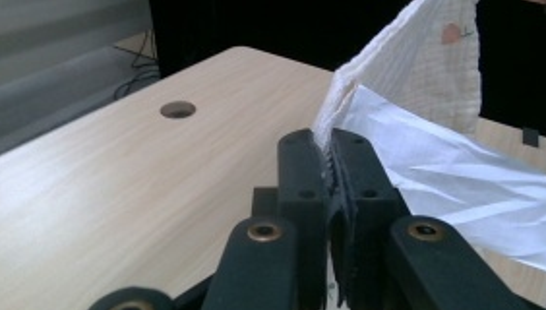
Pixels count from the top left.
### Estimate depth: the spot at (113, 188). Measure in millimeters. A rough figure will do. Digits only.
448

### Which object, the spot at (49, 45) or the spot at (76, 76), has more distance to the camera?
spot at (76, 76)

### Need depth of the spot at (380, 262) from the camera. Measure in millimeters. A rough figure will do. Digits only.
77

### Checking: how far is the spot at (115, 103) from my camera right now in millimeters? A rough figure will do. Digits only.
590

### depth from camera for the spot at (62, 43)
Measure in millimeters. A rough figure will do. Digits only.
1635

